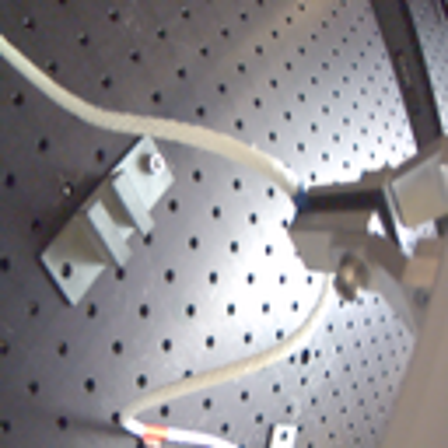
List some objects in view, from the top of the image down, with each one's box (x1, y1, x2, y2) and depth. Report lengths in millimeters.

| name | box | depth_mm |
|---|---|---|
| black metal bar | [371, 0, 444, 150] | 456 |
| gray metal bracket | [42, 136, 175, 304] | 189 |

